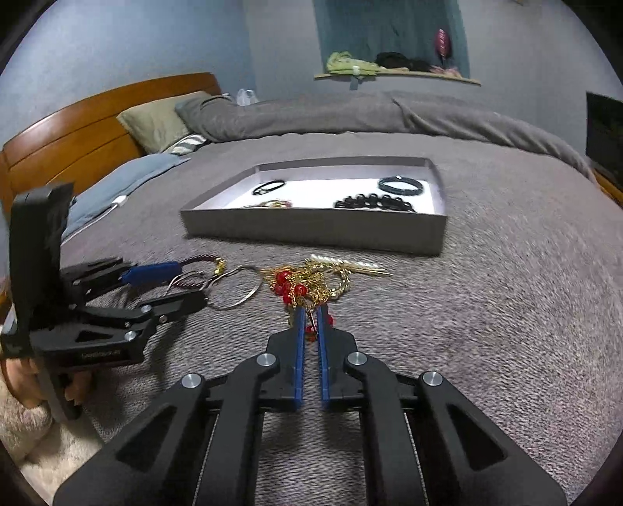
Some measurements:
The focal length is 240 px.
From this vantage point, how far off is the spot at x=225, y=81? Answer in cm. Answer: about 164.4 cm
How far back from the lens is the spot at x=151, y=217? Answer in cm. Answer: about 38.3 cm
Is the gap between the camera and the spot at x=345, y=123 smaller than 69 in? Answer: yes
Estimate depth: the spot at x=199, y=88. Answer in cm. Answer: about 131.4 cm
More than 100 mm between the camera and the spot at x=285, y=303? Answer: yes
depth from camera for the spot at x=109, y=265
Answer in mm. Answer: about 170 mm
